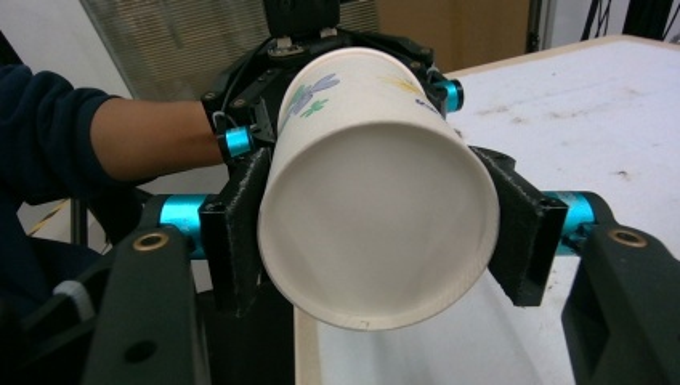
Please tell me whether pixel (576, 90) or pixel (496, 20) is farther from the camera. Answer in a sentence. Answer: Between pixel (576, 90) and pixel (496, 20), the object deeper in the scene is pixel (496, 20).
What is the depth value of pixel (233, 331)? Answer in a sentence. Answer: The distance from the camera to pixel (233, 331) is 35.2 cm.
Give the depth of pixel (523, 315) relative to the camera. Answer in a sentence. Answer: Pixel (523, 315) lies at roughly 19.9 cm from the camera.
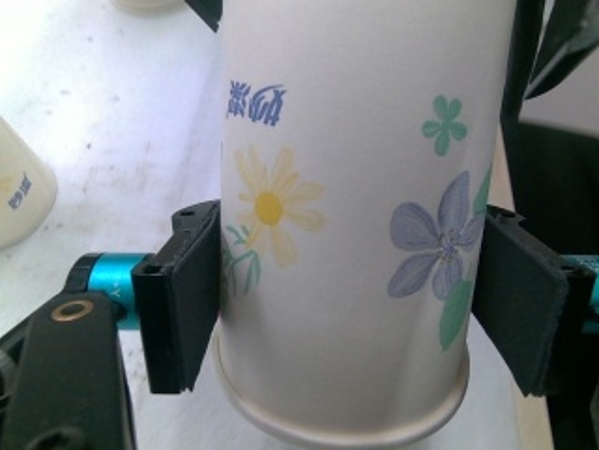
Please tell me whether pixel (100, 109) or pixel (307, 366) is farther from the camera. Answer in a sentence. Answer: Between pixel (100, 109) and pixel (307, 366), the object deeper in the scene is pixel (100, 109).
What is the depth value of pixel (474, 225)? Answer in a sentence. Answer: The distance from the camera to pixel (474, 225) is 7.5 cm.
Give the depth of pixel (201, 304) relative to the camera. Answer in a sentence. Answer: Pixel (201, 304) lies at roughly 8.4 cm from the camera.
